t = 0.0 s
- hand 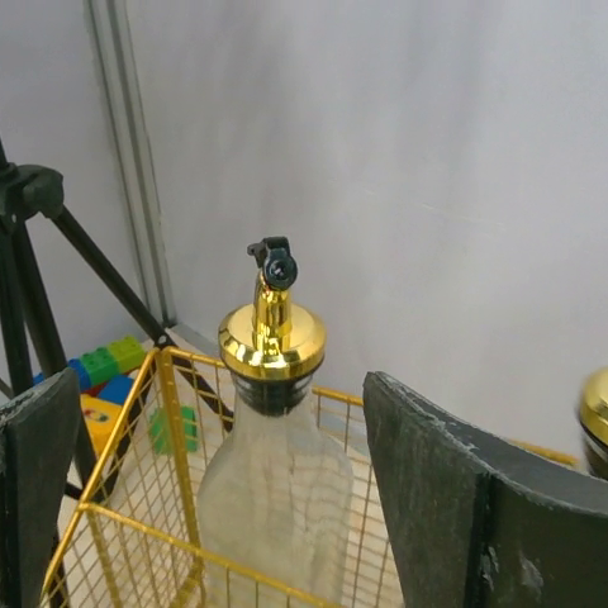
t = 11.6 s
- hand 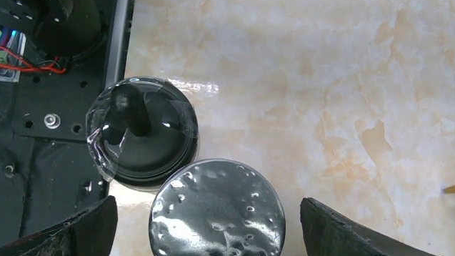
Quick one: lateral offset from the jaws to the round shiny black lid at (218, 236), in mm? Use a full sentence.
The side-to-side move that centers the gripper on the round shiny black lid at (218, 236) is 5 mm right.

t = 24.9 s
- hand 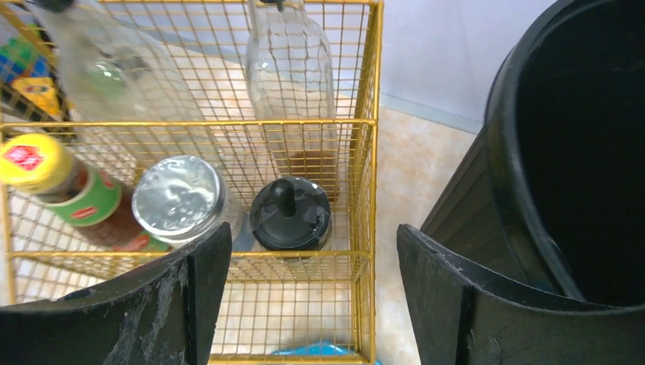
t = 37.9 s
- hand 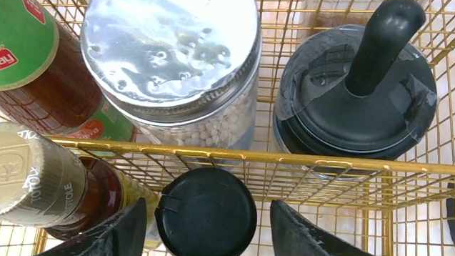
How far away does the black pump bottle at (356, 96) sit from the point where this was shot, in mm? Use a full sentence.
In camera coordinates, the black pump bottle at (356, 96) has a depth of 119 mm.

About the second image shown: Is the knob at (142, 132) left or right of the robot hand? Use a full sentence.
In the photo, the knob at (142, 132) is found to the left of the gripper.

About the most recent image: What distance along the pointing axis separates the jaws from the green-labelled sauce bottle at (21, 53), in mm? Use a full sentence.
Looking down the gripper's axis, the fingertips are behind the green-labelled sauce bottle at (21, 53) by 21 mm.

